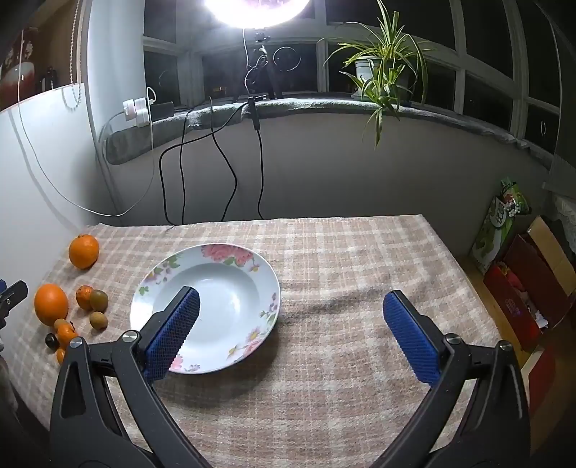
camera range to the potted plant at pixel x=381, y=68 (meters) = 0.288
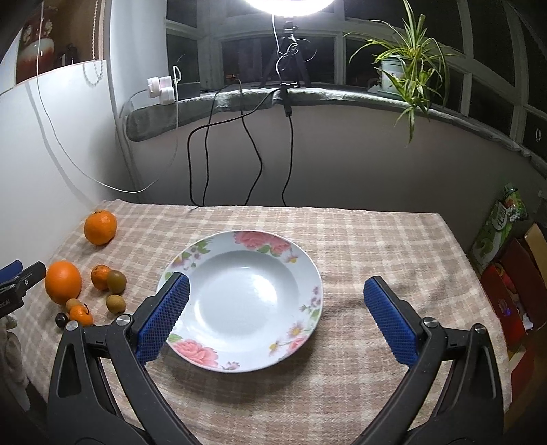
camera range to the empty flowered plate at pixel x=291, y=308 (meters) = 0.200
